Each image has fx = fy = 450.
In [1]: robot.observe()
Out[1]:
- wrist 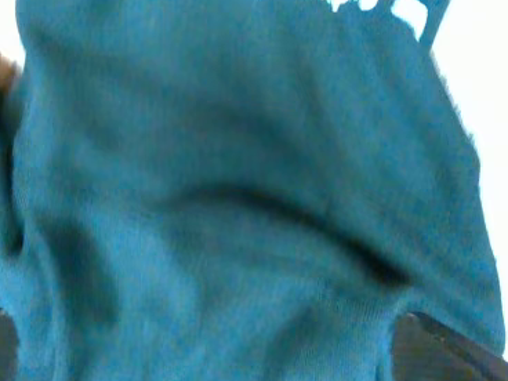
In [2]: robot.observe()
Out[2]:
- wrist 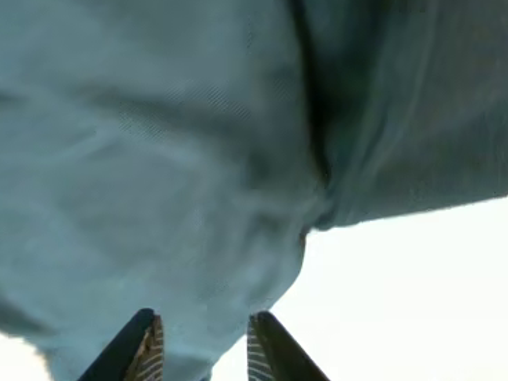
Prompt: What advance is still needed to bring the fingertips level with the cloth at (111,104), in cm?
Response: approx. 11.4 cm

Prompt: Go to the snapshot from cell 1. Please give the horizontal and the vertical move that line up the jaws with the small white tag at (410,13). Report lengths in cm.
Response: 6.5 cm to the right / 5.8 cm up

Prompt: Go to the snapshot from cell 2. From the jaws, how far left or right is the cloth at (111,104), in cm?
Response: 4.0 cm to the left

